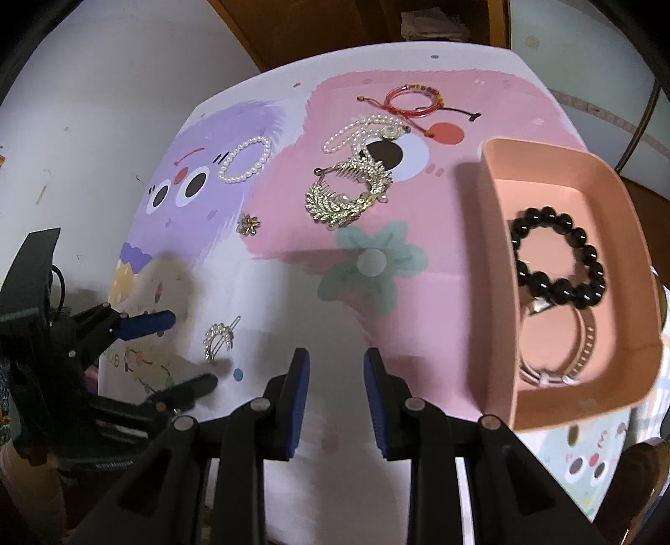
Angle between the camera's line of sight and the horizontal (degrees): 63
